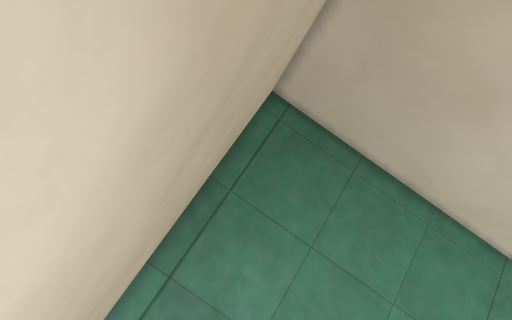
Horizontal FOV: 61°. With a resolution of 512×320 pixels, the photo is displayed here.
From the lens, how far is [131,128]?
0.861ft

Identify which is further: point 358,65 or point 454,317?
point 454,317

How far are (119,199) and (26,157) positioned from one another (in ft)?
0.672

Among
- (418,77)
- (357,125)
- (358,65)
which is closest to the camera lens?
(418,77)

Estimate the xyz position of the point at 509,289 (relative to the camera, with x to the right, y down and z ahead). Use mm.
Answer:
(891, 455, 1522)

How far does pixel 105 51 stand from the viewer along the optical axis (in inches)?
6.52

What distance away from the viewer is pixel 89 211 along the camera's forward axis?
29.8cm

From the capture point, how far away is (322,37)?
1214 millimetres

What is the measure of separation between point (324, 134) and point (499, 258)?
30.35 inches

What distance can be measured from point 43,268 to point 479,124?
115.1 cm

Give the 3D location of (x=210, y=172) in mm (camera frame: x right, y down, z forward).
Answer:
(-138, 38, 1317)

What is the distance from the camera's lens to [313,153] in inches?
59.22

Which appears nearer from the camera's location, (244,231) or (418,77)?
(418,77)

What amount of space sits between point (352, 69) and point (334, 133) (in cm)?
34.0

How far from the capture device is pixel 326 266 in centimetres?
137.9

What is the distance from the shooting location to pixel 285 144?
1.488 metres

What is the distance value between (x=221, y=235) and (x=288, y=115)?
49.0 cm

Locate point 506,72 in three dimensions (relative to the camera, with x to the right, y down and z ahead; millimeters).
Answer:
(573, -200, 991)

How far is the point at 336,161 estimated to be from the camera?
151.7 centimetres

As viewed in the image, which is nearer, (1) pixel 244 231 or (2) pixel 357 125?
(1) pixel 244 231

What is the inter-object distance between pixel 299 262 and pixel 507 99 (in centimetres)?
73.5

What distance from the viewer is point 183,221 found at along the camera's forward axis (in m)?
1.312

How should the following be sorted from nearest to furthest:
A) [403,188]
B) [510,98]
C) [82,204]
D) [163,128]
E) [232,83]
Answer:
[82,204] < [163,128] < [232,83] < [510,98] < [403,188]
